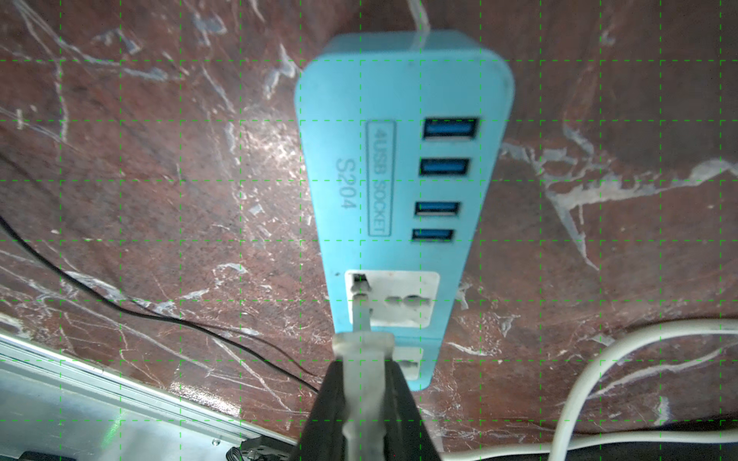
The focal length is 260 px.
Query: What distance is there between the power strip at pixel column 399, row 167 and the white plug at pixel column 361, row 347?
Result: About 2.0 inches
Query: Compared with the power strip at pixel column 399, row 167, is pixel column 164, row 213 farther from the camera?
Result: Yep
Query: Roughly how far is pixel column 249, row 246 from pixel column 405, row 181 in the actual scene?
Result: About 3.8 inches
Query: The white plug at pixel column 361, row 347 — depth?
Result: About 3.1 inches
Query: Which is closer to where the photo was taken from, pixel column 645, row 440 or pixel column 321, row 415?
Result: Pixel column 321, row 415
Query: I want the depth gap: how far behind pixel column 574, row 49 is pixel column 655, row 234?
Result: About 1.5 inches
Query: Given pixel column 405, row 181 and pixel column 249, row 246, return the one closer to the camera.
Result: Pixel column 405, row 181
